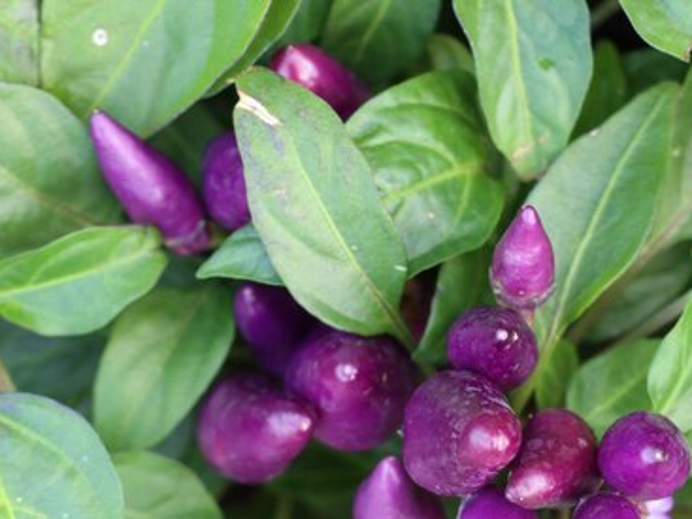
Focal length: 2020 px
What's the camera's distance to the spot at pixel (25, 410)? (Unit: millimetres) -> Depth: 300 millimetres.
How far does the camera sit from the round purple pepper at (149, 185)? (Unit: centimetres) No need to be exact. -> Roughly 30 centimetres.
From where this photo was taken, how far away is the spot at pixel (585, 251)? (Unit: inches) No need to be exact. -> 12 inches or so.
